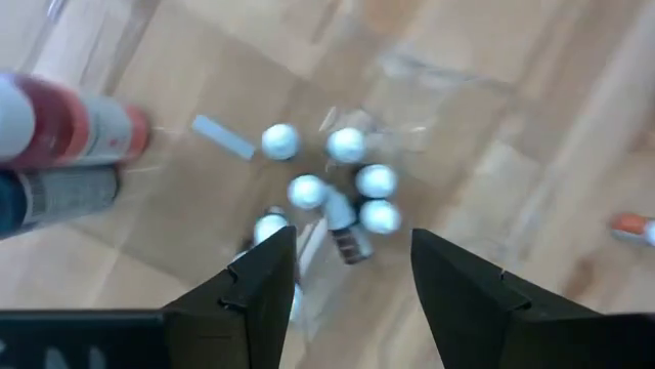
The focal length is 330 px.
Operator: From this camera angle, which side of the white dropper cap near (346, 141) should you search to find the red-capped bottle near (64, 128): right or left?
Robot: left
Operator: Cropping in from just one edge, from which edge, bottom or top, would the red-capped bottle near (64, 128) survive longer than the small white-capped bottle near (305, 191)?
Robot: bottom
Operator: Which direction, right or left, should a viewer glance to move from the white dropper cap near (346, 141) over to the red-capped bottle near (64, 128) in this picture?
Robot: left
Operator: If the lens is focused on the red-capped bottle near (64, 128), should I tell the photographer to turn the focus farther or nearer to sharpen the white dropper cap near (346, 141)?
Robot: farther
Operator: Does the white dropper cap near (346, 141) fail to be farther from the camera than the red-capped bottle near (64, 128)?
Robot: no
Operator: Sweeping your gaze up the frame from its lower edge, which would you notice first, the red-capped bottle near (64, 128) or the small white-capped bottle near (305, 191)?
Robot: the small white-capped bottle
